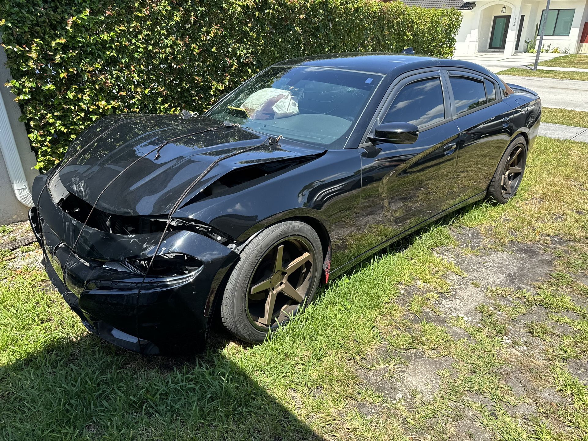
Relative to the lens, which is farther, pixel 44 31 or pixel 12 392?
pixel 44 31

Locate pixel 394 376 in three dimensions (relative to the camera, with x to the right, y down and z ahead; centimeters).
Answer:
(58, 89, 241)

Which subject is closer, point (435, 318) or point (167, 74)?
point (435, 318)

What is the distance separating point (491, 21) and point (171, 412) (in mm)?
31826

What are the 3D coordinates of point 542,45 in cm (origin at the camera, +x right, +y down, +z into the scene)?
(1661, -1167, 2814)

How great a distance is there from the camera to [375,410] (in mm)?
2195

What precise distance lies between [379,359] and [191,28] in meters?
4.09

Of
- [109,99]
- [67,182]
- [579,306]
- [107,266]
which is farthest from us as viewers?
[109,99]

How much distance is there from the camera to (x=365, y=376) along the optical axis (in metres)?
2.40

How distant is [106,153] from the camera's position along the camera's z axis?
2586 mm

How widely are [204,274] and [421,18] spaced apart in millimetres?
9665

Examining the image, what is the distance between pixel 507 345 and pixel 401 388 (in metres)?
0.84

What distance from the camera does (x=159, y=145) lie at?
2.55 meters

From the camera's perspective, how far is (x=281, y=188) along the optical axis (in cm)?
236

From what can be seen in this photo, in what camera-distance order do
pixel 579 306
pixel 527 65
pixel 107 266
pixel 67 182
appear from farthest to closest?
pixel 527 65, pixel 579 306, pixel 67 182, pixel 107 266

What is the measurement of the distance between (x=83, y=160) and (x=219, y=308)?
1300 millimetres

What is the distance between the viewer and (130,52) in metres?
4.29

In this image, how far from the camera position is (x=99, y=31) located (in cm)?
405

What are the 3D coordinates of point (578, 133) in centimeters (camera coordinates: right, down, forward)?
(522, -159, 773)

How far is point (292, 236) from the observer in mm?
2428

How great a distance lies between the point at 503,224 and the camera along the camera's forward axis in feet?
14.0

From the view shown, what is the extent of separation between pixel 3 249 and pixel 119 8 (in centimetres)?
248

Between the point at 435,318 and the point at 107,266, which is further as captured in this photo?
the point at 435,318
